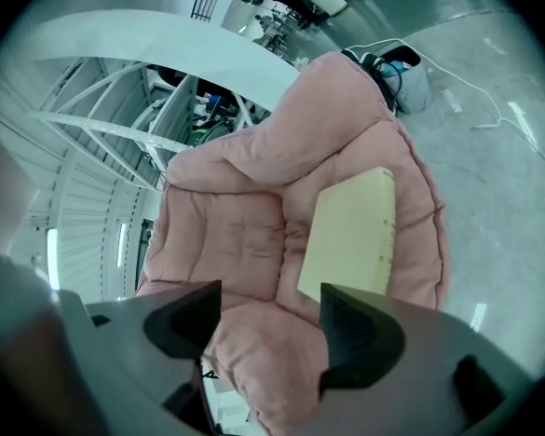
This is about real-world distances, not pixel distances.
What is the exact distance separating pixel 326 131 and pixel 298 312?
0.412 meters

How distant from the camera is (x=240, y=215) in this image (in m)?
0.486

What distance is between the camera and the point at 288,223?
17.58 inches

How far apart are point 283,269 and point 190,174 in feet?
1.558

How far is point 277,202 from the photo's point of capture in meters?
0.473

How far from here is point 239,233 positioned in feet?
1.577

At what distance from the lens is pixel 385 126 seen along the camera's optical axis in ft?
0.651

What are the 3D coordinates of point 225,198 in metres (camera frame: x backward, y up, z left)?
(-0.500, 0.071, 0.172)

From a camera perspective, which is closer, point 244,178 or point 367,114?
point 367,114

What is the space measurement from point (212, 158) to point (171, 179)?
0.234 metres

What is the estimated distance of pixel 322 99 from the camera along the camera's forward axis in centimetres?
21.0

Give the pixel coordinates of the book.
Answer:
(350, 234)

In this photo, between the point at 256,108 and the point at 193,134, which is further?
the point at 256,108

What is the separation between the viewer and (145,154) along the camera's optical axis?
0.871 metres

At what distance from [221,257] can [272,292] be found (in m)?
0.205

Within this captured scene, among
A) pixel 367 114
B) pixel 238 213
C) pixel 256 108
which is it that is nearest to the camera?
pixel 367 114

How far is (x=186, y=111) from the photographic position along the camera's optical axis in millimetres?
849

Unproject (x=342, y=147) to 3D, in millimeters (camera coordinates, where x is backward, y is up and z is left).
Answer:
(-274, 155, -155)
